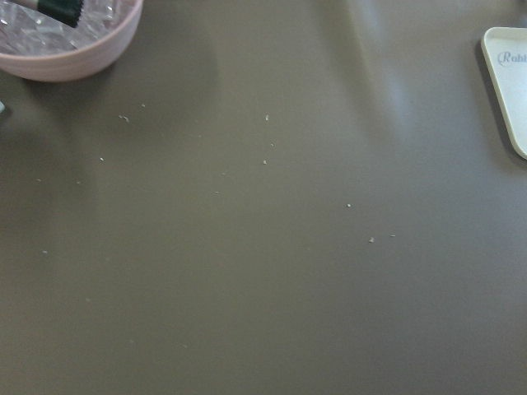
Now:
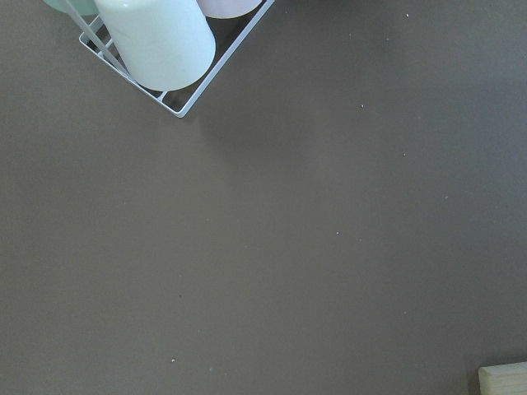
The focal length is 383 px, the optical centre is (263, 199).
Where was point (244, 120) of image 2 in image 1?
out of view
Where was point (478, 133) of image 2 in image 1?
[169, 270]
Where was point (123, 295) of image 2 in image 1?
out of view
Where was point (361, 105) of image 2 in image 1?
[45, 251]
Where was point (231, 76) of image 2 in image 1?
out of view
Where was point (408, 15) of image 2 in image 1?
[101, 157]
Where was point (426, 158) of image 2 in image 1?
[113, 301]
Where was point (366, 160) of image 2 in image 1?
[46, 311]
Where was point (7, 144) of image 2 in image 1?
out of view
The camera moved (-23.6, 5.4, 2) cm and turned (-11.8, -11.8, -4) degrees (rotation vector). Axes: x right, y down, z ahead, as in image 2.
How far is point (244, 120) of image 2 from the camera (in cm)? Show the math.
Same point in image 1: out of view, so can't triangulate
Depth ~ 39.7 cm
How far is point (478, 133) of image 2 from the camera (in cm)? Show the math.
Same point in image 1: (169, 270)
Lens distortion: small
Corrected for the turn = (169, 270) rotated by (11.8, 11.8, 4) degrees = (249, 186)
Shift in x = 249 - 478 = -229 px
Pixels from centre = 249 - 263 = -14 px
Depth = (focal length * move right - pixels from centre * move ahead) / shift = (383 * (-23.6) - (-14) * 2) / (-229) = (-9038.8 - (-28)) / (-229) = -9010.8 / (-229) = 39.3 cm
